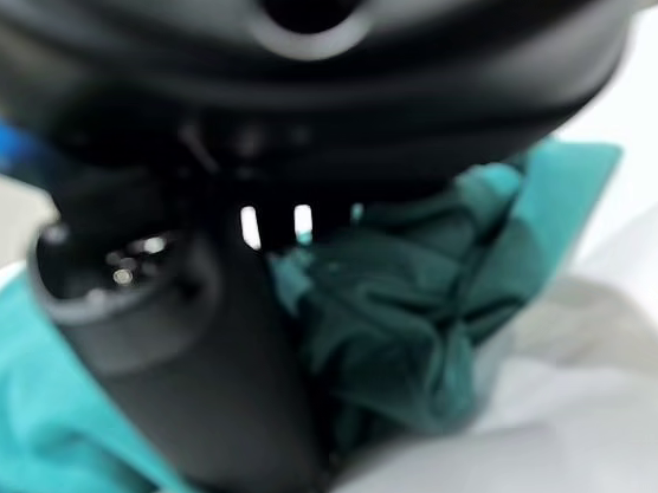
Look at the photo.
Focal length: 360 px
Please verify whether the lens is less than 12 cm from the spot at (38, 466).
=> yes
Please verify whether the lens is less than 7 cm from the spot at (606, 194).
=> no
Please verify whether the lens is less than 9 cm from the spot at (588, 142).
=> no
